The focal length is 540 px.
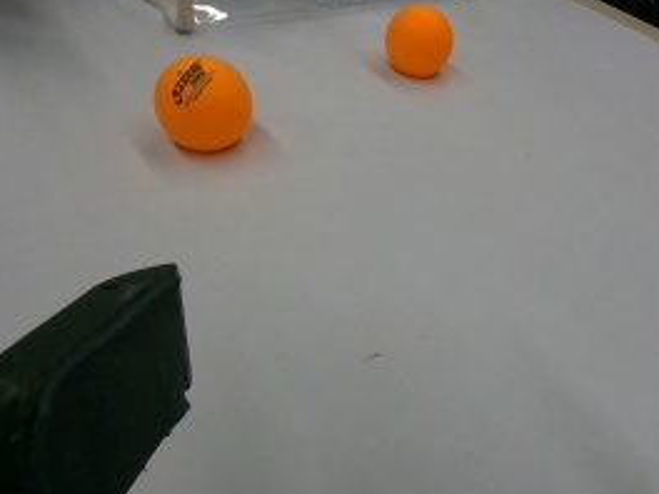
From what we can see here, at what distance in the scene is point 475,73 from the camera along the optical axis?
1.085ft

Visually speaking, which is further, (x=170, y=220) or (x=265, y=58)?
(x=265, y=58)

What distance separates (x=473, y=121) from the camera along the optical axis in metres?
0.288

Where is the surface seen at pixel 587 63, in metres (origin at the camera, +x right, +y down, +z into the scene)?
(0.180, -0.129, 0.358)

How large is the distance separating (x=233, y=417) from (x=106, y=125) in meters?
0.161

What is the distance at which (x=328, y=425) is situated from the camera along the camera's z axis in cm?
15.6

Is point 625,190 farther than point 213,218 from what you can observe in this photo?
Yes

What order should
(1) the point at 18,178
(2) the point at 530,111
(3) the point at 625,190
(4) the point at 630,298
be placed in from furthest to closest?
1. (2) the point at 530,111
2. (3) the point at 625,190
3. (1) the point at 18,178
4. (4) the point at 630,298

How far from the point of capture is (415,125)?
279 mm

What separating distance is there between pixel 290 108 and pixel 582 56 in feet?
0.746

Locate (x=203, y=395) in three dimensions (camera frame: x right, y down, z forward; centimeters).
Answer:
(-3.6, 4.3, 16.2)

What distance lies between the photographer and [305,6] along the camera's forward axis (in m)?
0.384

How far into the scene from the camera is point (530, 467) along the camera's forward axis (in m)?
0.148

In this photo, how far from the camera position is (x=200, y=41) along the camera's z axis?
328 millimetres

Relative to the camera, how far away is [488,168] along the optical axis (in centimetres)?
25.6

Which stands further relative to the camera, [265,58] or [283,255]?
[265,58]

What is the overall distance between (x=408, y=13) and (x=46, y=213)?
21.1 centimetres

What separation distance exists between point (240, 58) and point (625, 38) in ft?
0.989

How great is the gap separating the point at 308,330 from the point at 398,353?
0.100 ft

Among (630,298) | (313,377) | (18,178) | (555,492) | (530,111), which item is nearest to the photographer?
(555,492)

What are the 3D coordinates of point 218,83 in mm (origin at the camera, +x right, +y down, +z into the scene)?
(-44, -66, 227)

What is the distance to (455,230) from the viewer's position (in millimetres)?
221

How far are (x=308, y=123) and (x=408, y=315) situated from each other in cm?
12.6
